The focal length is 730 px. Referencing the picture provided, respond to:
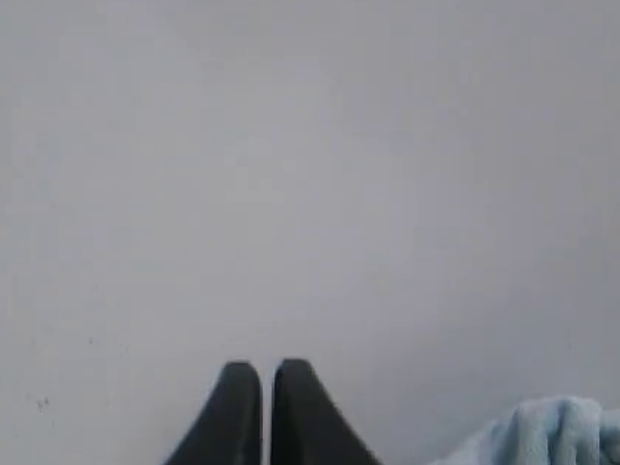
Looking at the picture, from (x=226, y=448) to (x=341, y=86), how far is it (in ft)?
1.953

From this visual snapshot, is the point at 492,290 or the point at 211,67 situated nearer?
the point at 211,67

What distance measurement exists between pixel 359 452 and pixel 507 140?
584 millimetres

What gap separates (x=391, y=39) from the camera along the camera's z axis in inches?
25.33

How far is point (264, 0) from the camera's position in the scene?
0.622 meters

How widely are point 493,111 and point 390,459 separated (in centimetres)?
34.3

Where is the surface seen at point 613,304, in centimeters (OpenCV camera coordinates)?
(25.9, 6.2, 64.5)

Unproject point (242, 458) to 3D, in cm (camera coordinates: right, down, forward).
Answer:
(-0.8, 2.7, 8.7)

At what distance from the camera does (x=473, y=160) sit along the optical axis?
0.648 m

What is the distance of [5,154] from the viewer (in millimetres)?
578

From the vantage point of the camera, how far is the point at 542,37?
61.6 cm

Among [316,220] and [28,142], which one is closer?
[28,142]

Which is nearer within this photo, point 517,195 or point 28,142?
point 28,142

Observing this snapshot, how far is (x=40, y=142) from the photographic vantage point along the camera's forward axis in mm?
581

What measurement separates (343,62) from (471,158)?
14.3 cm

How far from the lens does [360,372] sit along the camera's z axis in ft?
2.311

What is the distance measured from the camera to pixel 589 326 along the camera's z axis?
0.653 meters
